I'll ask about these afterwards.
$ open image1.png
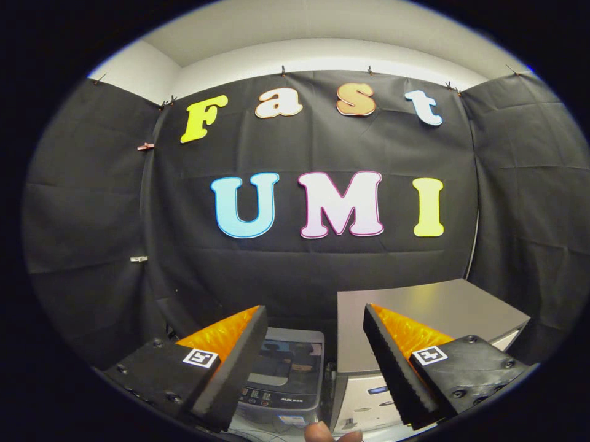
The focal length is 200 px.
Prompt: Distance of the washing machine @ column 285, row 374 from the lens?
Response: 36.7 cm

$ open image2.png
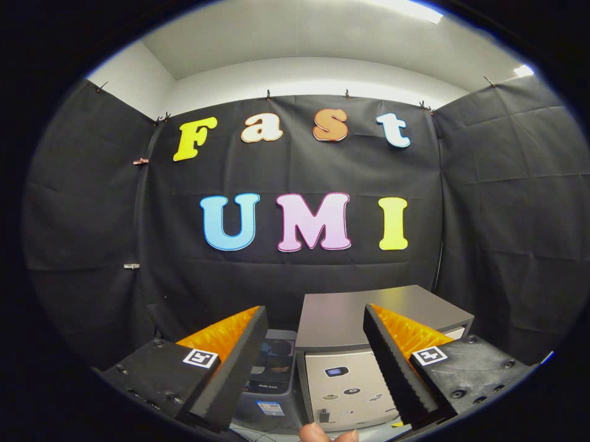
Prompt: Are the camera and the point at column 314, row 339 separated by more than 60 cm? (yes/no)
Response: No

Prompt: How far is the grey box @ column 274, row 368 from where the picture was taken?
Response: 43.5 cm

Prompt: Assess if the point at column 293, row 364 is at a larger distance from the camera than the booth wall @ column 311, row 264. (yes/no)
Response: No

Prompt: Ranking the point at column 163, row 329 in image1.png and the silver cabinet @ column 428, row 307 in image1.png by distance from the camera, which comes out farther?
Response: The point at column 163, row 329 in image1.png

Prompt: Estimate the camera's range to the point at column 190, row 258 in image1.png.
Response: 91.6 cm

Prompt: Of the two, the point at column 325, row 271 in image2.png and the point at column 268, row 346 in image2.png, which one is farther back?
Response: The point at column 325, row 271 in image2.png

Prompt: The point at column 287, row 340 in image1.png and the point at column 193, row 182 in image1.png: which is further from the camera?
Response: The point at column 193, row 182 in image1.png

